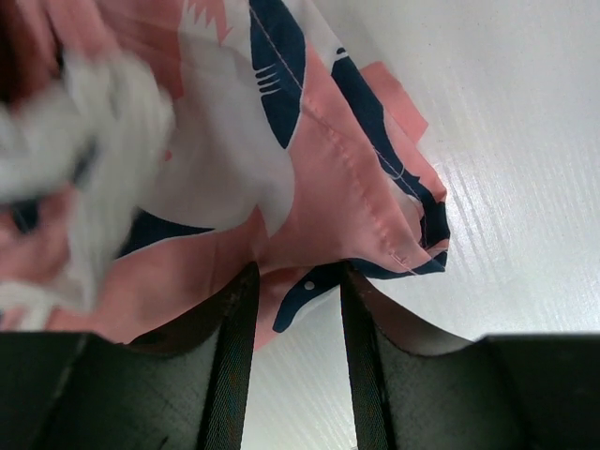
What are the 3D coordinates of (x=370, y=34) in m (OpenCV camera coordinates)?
(0.025, -0.066, 0.129)

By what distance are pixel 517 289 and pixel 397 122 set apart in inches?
3.47

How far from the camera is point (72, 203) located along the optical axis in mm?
119

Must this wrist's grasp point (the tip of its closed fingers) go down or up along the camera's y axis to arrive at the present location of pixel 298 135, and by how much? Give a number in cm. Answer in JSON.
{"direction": "up", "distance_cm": 4.7}

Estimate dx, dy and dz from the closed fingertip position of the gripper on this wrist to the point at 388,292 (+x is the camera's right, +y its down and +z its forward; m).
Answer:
(0.039, 0.011, 0.003)

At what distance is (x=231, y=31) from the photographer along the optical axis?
111 mm

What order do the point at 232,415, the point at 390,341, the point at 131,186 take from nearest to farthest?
the point at 390,341 → the point at 232,415 → the point at 131,186

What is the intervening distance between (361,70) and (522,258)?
0.330 feet

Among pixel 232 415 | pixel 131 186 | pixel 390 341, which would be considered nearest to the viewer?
pixel 390 341

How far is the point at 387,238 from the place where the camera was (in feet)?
0.433

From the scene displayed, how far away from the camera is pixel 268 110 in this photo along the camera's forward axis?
120 millimetres

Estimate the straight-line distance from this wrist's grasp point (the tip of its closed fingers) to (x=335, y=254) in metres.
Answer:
0.021

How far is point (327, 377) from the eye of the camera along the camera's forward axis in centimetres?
16.5

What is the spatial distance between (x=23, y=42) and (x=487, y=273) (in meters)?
0.179

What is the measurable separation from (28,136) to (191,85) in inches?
1.99

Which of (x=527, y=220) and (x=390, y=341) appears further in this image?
(x=527, y=220)

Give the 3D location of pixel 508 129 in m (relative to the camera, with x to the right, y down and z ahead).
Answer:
(0.079, -0.035, 0.138)

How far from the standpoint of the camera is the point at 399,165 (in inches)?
5.23

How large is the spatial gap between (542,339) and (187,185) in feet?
0.386

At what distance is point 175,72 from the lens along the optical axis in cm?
11.9

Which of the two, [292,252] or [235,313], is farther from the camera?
[292,252]

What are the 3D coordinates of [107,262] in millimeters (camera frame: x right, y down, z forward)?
(-68, 14, 129)

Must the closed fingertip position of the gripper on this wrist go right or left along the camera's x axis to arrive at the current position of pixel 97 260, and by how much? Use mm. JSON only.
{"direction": "left", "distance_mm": 68}

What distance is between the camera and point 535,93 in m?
0.135

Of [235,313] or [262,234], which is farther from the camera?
[262,234]

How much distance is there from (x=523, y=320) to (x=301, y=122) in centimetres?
12.8

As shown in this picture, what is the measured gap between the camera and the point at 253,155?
12.6 centimetres
